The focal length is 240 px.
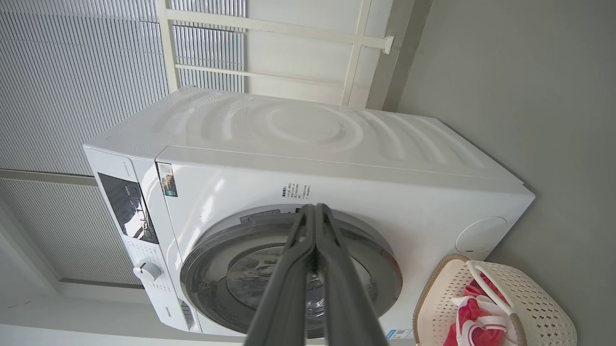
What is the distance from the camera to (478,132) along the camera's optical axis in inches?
23.60

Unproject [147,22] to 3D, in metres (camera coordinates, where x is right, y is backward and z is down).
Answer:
(-0.752, -1.062, -0.709)

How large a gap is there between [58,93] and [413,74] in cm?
181.1

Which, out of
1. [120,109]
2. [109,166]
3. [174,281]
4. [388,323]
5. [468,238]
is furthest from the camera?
[120,109]

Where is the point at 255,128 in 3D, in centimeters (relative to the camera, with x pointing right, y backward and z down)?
(-11.1, -50.0, -9.6)

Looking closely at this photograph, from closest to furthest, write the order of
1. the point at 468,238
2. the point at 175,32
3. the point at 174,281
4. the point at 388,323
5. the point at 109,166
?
the point at 109,166, the point at 468,238, the point at 174,281, the point at 388,323, the point at 175,32

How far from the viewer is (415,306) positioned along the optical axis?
1.989 ft

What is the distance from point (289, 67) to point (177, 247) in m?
0.987

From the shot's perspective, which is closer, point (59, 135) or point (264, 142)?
point (264, 142)

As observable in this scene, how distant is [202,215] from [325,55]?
3.281ft

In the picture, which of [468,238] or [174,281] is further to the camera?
[174,281]

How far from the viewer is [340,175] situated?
396 mm

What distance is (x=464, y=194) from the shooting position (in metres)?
0.410

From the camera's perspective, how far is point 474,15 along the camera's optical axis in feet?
2.081

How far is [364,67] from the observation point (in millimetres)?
1157

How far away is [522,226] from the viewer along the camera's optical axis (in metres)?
0.456

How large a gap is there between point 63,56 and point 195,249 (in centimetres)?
145.1

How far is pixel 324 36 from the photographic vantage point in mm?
1053

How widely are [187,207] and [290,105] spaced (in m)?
0.384

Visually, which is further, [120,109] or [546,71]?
[120,109]

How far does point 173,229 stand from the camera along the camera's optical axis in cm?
45.8

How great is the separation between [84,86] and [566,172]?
1.882 metres

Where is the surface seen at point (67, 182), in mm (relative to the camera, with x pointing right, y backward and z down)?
(-1552, -1458, 59)
